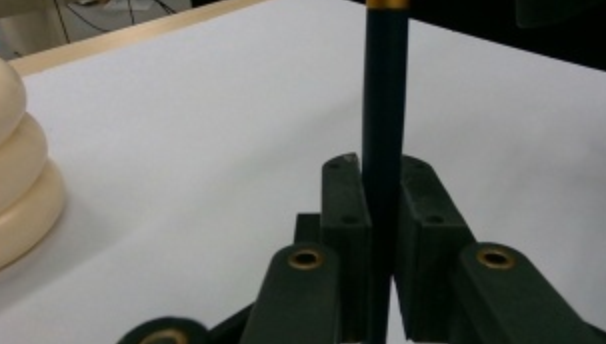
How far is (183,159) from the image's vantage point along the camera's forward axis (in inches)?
12.85

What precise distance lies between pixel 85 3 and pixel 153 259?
2.024m

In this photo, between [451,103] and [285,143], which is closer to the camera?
[285,143]

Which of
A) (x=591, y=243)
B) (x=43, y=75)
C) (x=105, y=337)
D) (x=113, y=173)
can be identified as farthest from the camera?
(x=43, y=75)

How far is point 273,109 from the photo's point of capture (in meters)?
0.386

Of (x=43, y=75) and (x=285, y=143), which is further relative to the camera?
(x=43, y=75)

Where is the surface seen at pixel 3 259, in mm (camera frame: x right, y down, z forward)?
(-154, 45, 237)

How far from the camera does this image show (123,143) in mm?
341

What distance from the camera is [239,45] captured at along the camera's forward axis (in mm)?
494

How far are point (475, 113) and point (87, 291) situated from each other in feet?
1.085

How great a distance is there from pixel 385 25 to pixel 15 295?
0.242 metres

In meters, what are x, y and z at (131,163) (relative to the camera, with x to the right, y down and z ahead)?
(-0.123, -0.007, 0.322)

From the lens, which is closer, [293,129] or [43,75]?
[293,129]

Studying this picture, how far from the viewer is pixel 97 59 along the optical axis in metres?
0.459

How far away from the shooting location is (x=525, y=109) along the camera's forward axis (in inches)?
15.43

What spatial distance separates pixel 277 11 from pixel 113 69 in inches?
9.55

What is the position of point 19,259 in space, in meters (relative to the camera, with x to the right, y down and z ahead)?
(-0.155, 0.048, 0.252)

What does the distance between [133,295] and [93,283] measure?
2.4cm

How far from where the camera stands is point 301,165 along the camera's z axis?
32.4 centimetres

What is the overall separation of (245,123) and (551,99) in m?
0.297

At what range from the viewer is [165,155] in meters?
0.330

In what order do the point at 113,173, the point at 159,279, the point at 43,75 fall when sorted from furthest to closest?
1. the point at 43,75
2. the point at 113,173
3. the point at 159,279

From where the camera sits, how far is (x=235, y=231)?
27.1 cm
